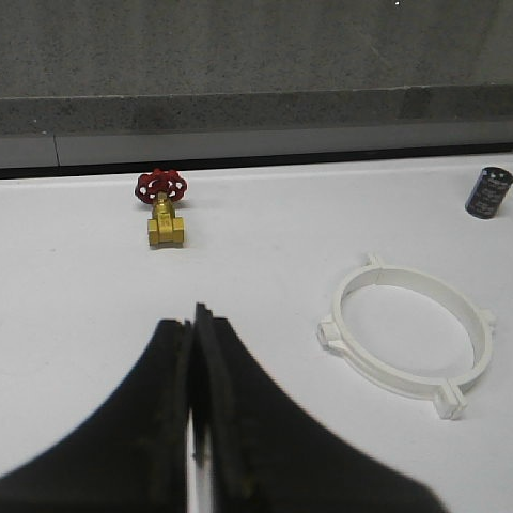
The camera sees the capacitor at a depth of 20 in.
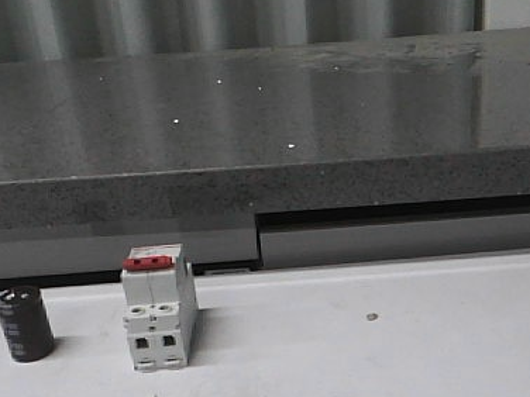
The camera sees the capacitor at a depth of 19 in.
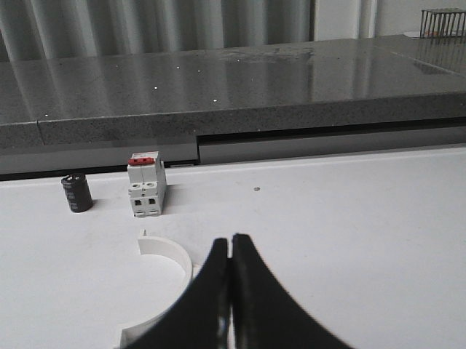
The camera sees the capacitor at a depth of 19 in.
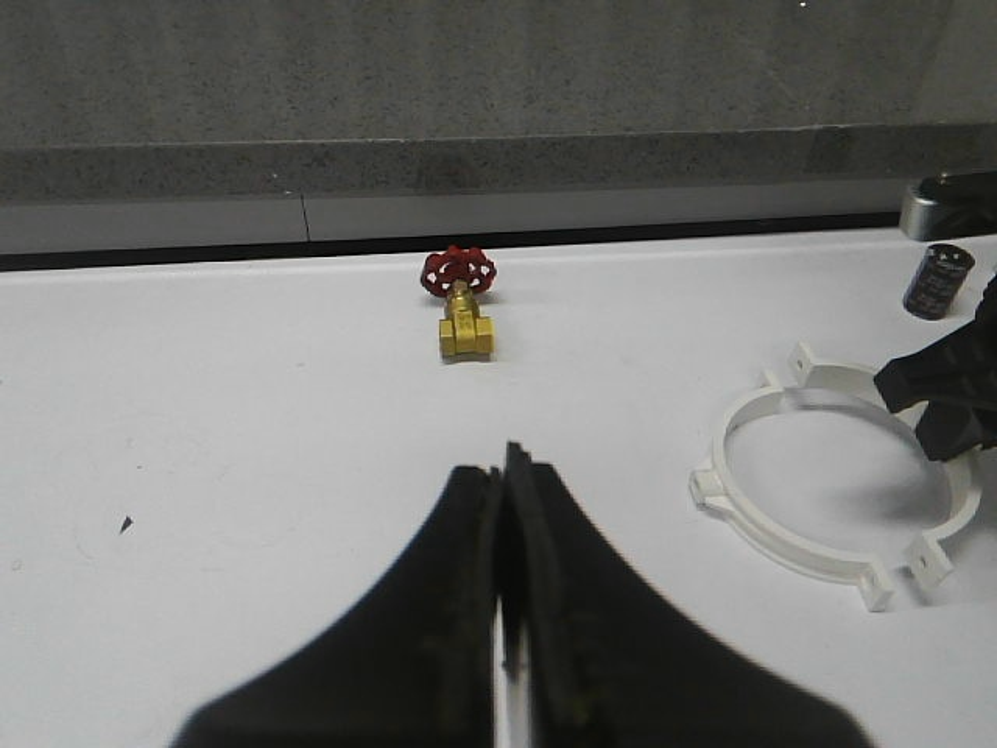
The camera sees the capacitor near (946, 264) at a depth of 20 in.
